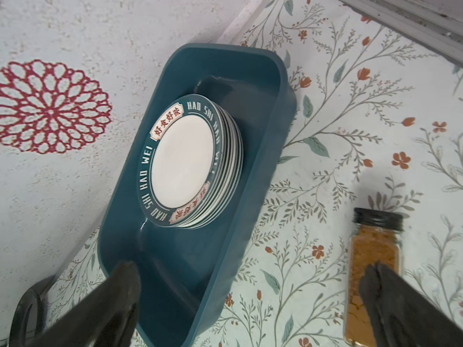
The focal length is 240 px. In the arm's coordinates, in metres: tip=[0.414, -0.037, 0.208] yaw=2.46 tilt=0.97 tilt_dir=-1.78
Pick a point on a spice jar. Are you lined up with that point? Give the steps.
Spice jar: pixel (375, 244)
Going straight down, the gripper lands at: (348, 254)
Gap right in the image ≈ 0.023 m
Gap up in the image ≈ 0.008 m
Image right, in the arm's axes = (cos(yaw), sin(yaw)) = (cos(2.46), sin(2.46)) = (-0.777, 0.630)
Image up, in the arm's axes = (-sin(yaw), cos(yaw)) = (-0.630, -0.777)
Move = gap right × image right + gap up × image up = 0.023 × (-0.777, 0.630) + 0.008 × (-0.630, -0.777) = (-0.023, 0.008) m
Target = tip + move = (0.414, -0.037) + (-0.023, 0.008) = (0.391, -0.029) m
Length of the move = √((-0.023)² + 0.008²) = 0.024 m
Lined up (within 0.02 m)? 0.024 ≥ 0.02, so no
